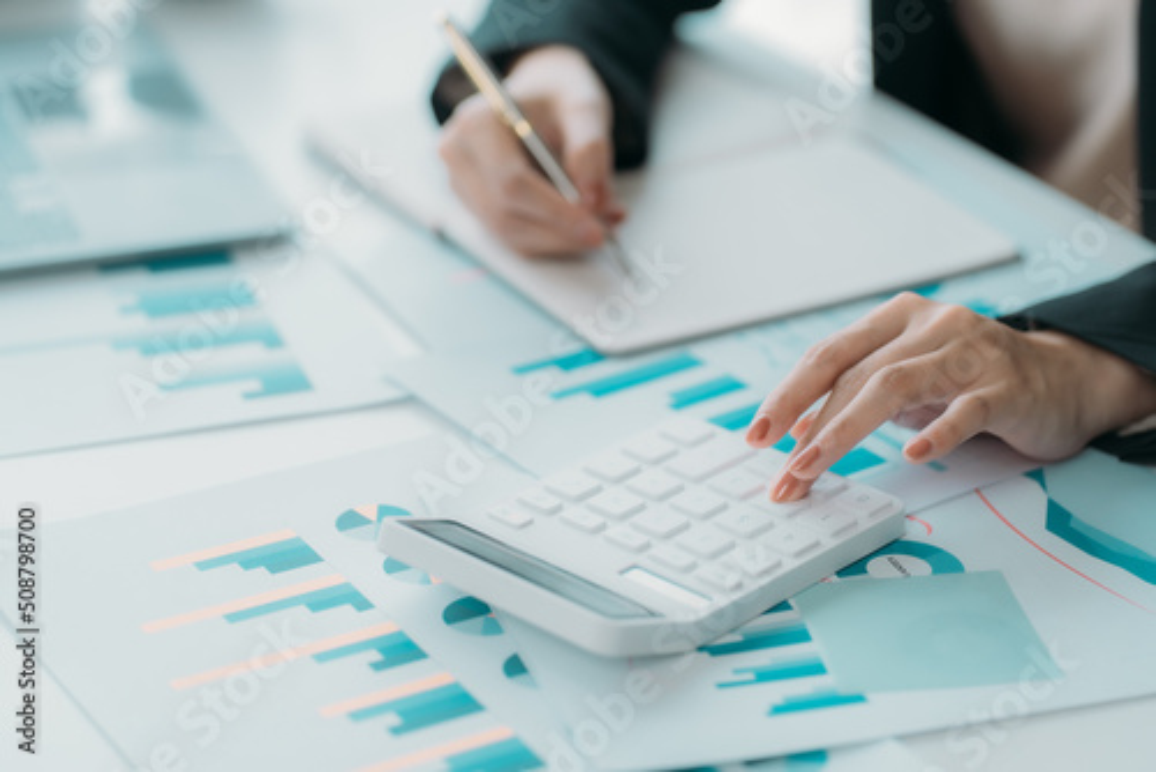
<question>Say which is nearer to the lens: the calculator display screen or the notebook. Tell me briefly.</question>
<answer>The calculator display screen is in front.</answer>
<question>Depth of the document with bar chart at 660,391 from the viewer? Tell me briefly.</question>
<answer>Depth: 799 millimeters.</answer>
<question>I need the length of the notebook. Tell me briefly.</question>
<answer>It comes to about 287 millimeters.</answer>
